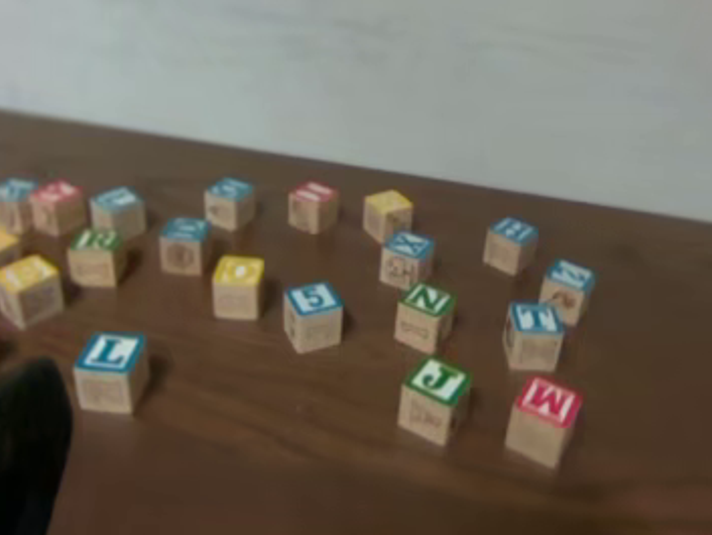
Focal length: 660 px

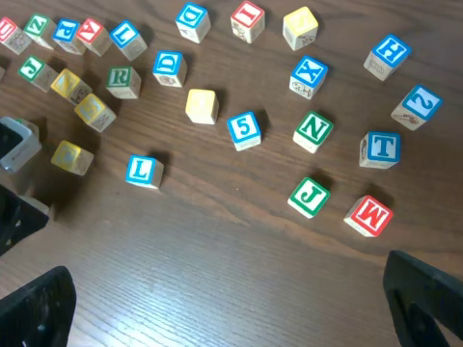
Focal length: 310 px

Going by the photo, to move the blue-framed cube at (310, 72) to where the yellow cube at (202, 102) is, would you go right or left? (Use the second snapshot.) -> left
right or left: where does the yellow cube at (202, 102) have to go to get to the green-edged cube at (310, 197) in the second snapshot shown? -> right
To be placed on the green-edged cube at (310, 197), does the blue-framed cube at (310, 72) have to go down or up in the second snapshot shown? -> down
